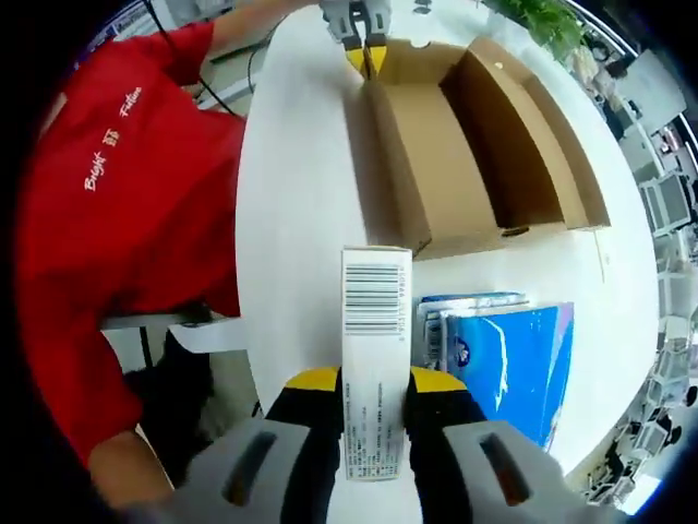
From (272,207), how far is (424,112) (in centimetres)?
24.5

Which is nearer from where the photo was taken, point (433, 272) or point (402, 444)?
point (402, 444)

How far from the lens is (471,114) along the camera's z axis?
10.21 inches

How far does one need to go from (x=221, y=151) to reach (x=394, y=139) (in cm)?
22.9

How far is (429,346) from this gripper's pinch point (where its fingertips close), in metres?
0.053

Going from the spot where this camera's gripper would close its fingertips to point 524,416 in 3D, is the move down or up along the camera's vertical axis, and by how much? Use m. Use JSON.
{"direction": "down", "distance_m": 0.043}

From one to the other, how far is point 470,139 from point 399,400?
1.069 ft

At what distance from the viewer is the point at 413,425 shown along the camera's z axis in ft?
0.215

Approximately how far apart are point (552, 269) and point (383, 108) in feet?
0.985

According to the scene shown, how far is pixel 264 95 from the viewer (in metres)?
0.264

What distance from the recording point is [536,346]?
0.348 ft

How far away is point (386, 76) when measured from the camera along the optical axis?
0.857 ft

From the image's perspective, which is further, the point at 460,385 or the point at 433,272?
the point at 433,272

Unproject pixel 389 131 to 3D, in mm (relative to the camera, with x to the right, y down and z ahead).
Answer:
(21, -130, 194)

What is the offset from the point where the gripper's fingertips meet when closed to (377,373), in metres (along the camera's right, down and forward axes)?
(-0.007, -0.012, -0.042)

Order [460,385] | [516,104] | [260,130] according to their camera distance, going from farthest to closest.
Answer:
1. [260,130]
2. [516,104]
3. [460,385]

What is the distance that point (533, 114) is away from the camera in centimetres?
22.2

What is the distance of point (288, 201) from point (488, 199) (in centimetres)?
24.0

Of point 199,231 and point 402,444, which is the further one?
point 199,231

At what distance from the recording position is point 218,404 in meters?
0.883

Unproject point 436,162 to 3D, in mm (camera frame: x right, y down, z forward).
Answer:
(86, -129, 255)

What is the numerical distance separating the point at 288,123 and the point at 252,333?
0.268m

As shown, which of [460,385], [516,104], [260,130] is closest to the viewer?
[460,385]

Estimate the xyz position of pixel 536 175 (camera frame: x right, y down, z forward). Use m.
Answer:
(0.181, -0.098, 0.183)

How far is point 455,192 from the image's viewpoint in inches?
9.87

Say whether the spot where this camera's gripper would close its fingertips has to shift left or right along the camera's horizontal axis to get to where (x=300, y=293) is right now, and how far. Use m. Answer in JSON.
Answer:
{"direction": "left", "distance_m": 0.078}

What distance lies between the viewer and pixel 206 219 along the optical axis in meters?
0.239
